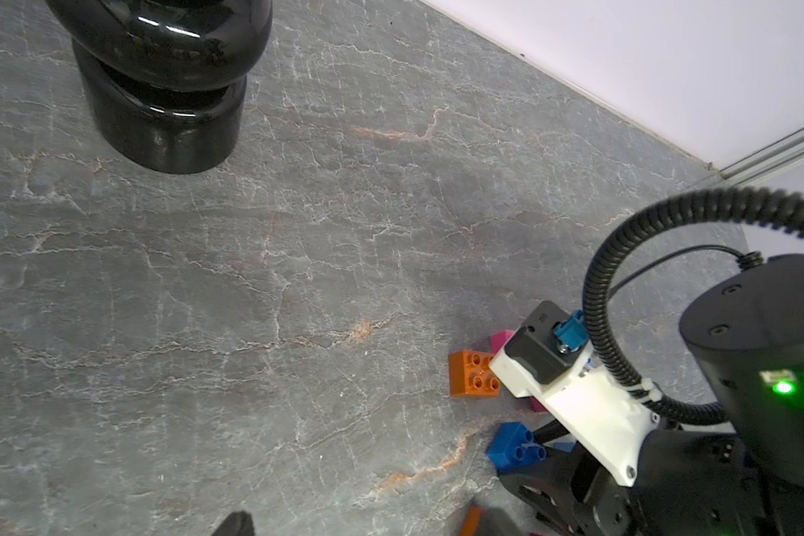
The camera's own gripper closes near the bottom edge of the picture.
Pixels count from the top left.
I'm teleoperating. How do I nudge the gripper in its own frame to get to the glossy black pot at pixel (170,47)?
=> 3.4 inches to the left, then 4.5 inches up, then 5.7 inches forward
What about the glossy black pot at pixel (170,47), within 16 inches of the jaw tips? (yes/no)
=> Yes
